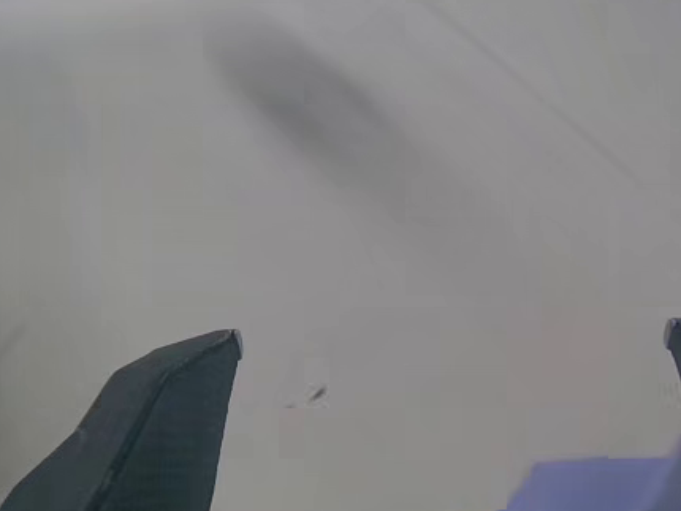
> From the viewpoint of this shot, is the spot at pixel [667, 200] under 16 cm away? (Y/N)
N.
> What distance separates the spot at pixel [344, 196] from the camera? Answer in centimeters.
Approximately 34.0 cm.
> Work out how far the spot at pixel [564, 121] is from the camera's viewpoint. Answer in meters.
Approximately 0.383 m.
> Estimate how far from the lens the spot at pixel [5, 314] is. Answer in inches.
Approximately 11.7 in.
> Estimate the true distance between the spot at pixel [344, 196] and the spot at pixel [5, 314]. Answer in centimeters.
Approximately 17.2 cm.
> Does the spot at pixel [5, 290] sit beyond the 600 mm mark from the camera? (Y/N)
N.
